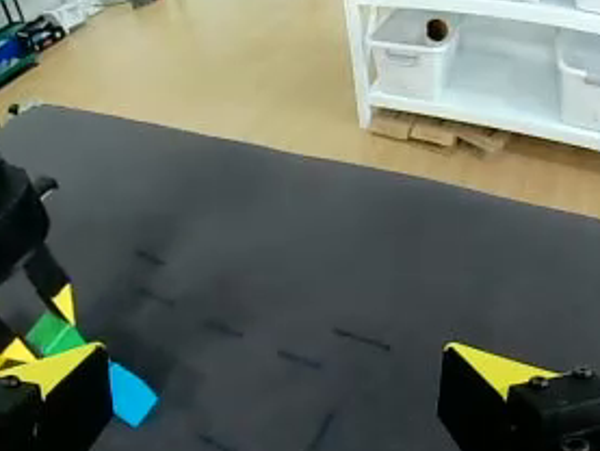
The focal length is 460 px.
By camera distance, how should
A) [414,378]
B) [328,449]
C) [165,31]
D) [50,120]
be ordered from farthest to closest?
[165,31]
[50,120]
[414,378]
[328,449]

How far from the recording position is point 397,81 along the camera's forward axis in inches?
63.00

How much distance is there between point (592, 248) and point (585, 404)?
0.336 m

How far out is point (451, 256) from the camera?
362 mm

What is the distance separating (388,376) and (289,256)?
0.461 feet

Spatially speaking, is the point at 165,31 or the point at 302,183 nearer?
the point at 302,183

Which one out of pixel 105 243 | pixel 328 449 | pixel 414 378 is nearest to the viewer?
pixel 328 449

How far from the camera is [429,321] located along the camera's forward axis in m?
0.324

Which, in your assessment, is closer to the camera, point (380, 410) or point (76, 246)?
point (380, 410)

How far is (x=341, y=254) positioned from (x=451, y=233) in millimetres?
97

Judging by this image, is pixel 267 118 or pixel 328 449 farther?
pixel 267 118

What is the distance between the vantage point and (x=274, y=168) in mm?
486

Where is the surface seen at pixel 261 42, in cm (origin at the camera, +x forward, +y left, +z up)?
(260.9, 23.4, 110.4)

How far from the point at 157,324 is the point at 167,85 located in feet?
7.530

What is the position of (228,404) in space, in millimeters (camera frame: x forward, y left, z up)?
(304, 49, -127)

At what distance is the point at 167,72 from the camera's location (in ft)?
8.332

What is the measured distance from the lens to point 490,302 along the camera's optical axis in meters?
0.324

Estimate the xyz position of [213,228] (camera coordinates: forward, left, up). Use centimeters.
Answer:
(43.4, 8.3, -0.4)

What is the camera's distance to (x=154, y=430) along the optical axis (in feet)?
0.963

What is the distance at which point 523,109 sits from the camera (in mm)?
1432

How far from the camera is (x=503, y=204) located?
1.279ft

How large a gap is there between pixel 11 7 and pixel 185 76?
6.845 ft

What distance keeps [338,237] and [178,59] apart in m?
2.598
